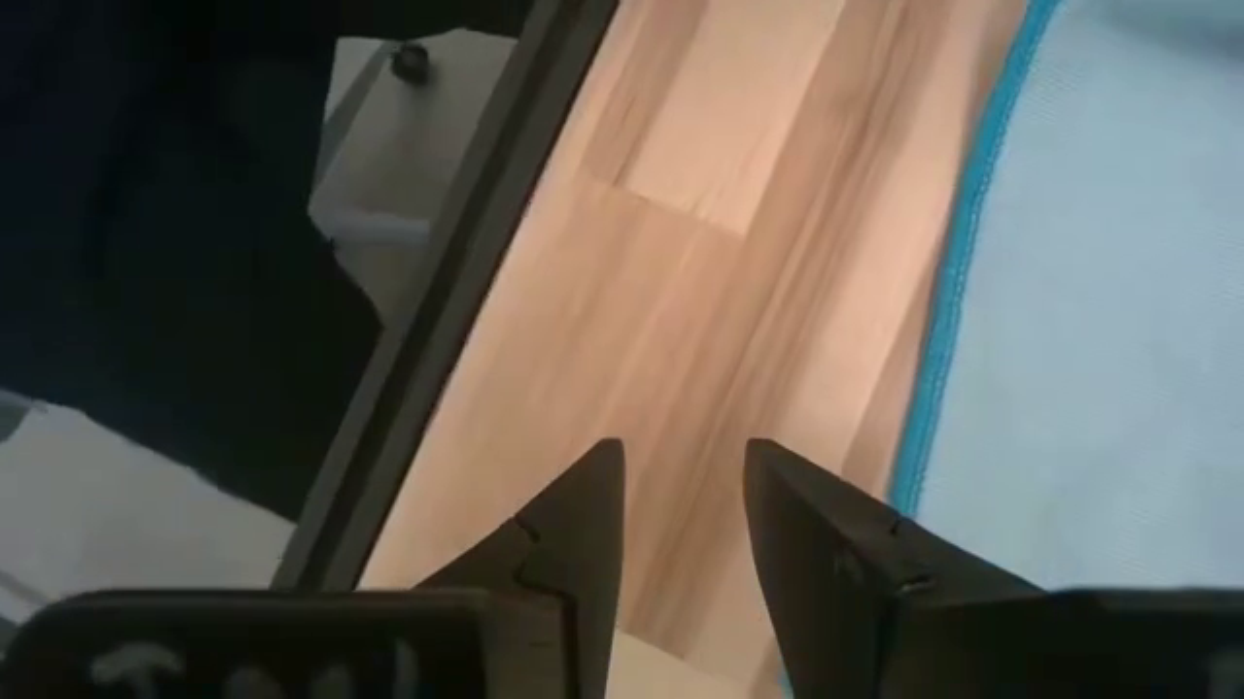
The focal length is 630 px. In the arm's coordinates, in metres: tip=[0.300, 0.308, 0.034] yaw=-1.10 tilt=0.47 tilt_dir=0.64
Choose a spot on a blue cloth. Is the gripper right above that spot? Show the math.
Blue cloth: at (1070, 468)
Where the gripper would land: (684, 448)
Error right in the picture ≈ 0.091 m
Error up in the picture ≈ -0.005 m
Picture right, in the arm's axes = (cos(yaw), sin(yaw)) = (cos(-1.10), sin(-1.10)) = (0.454, -0.891)
Picture up, in the arm's axes = (-sin(yaw), cos(yaw)) = (0.891, 0.454)
Move = error right · picture right + error up · picture up = 0.091 · (0.454, -0.891) + (-0.005) · (0.891, 0.454) = (0.037, -0.083) m
New position = tip + move = (0.300, 0.308) + (0.037, -0.083) = (0.337, 0.225) m
Distance to move = √(0.037² + (-0.083)²) = 0.091 m
Lined up (within 0.02 m)? 0.091 ≥ 0.02, so no
